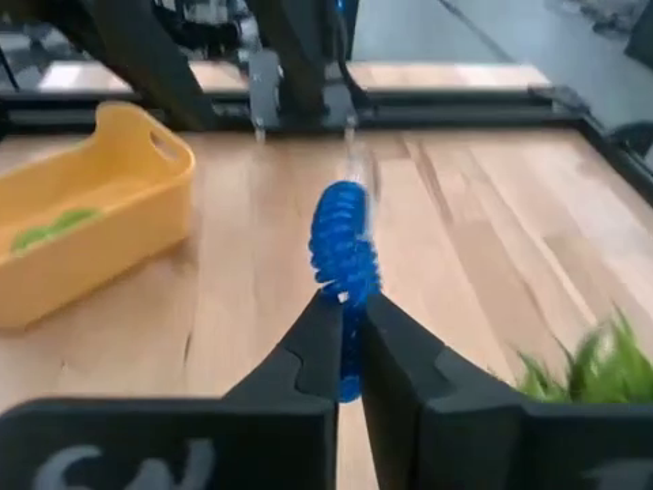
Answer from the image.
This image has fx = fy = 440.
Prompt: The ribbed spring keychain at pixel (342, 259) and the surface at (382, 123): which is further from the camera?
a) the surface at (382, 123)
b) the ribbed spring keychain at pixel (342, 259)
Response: a

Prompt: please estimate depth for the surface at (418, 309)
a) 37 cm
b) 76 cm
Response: a

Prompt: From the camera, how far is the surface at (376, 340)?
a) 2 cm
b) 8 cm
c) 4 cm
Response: b

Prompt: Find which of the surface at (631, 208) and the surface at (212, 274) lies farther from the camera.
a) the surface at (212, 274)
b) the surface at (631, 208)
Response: b

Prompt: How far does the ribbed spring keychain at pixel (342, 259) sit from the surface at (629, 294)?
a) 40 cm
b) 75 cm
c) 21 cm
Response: a

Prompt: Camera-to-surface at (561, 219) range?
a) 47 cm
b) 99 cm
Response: a

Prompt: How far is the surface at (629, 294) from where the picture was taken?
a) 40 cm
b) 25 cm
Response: a

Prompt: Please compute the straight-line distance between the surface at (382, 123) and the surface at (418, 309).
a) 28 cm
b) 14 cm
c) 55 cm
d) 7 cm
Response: a

